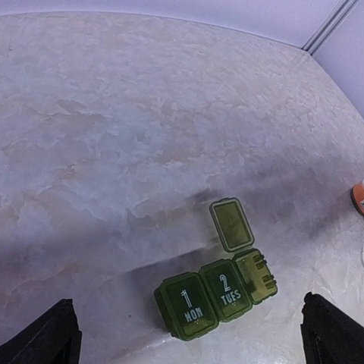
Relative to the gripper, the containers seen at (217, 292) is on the right.
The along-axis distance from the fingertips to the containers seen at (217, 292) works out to 5.3 cm.
